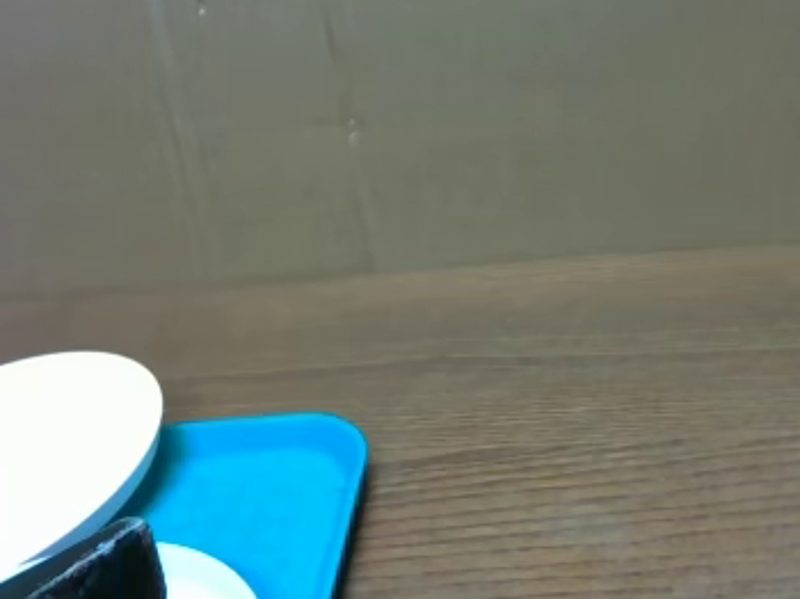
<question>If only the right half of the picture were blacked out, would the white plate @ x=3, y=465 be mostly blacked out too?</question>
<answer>no</answer>
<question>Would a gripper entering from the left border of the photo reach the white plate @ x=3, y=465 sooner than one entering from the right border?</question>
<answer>yes</answer>
